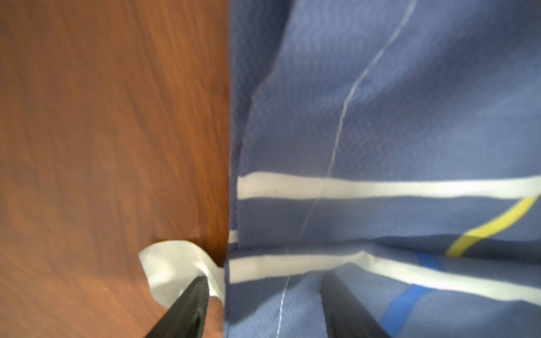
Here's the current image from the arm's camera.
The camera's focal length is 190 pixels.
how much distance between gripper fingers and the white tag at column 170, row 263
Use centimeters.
around 4.7 centimeters

